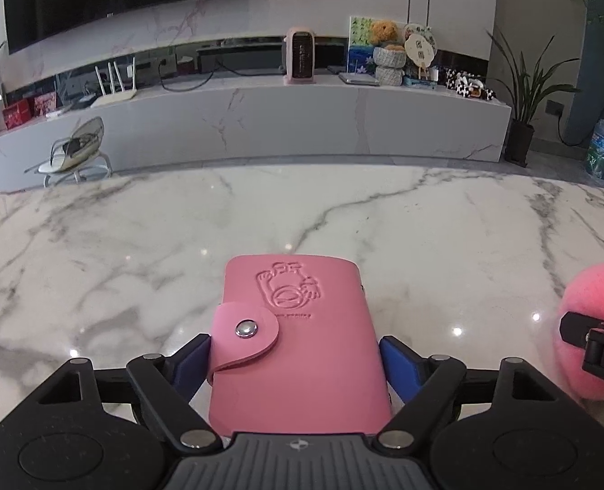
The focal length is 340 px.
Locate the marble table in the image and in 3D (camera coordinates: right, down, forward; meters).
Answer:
(161, 239), at (-0.115, -0.005, 0.260)

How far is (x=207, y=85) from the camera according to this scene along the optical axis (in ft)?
4.04

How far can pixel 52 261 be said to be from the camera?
0.24 metres

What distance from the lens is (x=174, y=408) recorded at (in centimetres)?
6.9

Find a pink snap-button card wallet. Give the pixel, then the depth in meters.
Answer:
(296,333), 0.136 meters

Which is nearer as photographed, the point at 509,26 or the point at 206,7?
the point at 206,7

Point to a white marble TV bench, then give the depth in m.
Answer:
[296,112], 1.278 m

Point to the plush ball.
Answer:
(603, 316)

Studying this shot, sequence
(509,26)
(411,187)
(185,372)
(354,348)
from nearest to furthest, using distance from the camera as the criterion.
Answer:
(185,372), (354,348), (411,187), (509,26)

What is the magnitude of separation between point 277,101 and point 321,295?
1240 mm

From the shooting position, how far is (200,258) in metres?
0.24

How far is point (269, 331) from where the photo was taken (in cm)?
13.2

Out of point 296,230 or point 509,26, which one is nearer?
point 296,230

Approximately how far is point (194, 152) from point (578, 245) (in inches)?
53.31

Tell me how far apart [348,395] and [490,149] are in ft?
5.59

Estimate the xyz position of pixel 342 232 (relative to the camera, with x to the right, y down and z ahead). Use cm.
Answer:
(3.2, -1.0, 27.0)

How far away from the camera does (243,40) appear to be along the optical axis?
1308 millimetres

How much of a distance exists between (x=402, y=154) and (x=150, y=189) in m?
1.31

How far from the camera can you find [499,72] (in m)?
1.44

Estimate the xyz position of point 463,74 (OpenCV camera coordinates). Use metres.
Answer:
(0.790, -0.842, 1.367)

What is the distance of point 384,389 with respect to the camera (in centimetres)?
11.8
